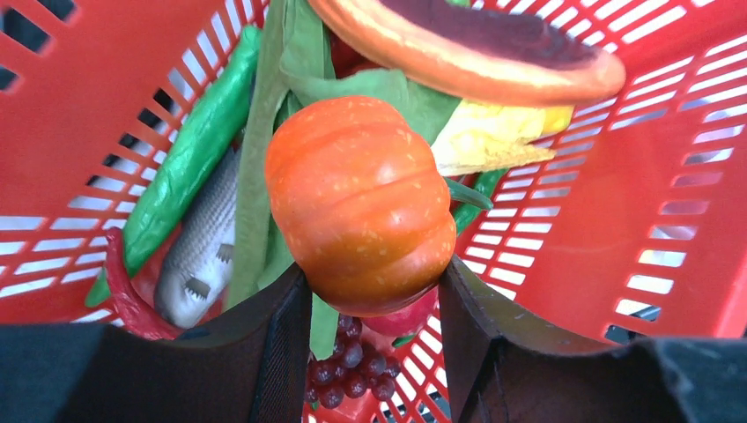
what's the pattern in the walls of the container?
The walls have rows of elongated slots cut through them.
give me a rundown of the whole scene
Two dark gripper fingers are at the bottom of the view, with a ribbed orange pumpkin-like item right at their tips. Behind it is a red slotted basket holding fake-looking produce, including a long green pepper-like piece, a red chili, dark red grapes and a yellow corn-like piece. A grey fish and some long green leaves are in there too.
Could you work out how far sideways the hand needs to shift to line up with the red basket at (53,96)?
Left: 14.4 cm.
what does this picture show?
A gripper with an orange pumpkin-like item at its fingertips, over a red plastic basket of toy-looking food.
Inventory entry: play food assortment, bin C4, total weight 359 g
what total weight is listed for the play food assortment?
359 g
